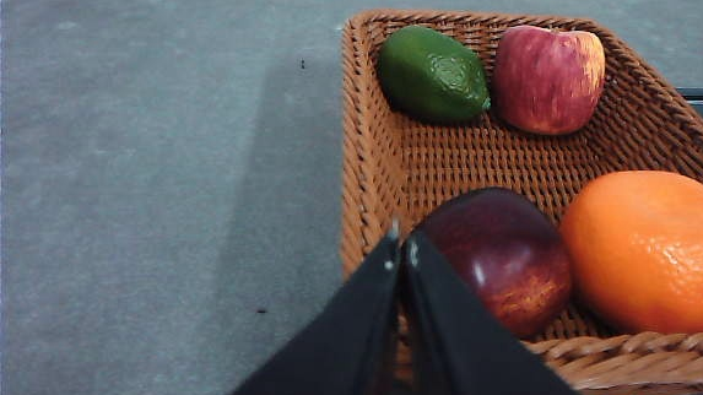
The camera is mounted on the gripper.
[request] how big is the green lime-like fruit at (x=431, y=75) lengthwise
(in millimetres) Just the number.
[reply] 84
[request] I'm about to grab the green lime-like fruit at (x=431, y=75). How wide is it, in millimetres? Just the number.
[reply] 57
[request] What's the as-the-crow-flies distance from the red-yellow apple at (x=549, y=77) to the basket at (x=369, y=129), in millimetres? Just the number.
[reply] 126
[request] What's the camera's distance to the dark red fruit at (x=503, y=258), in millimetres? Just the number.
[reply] 201
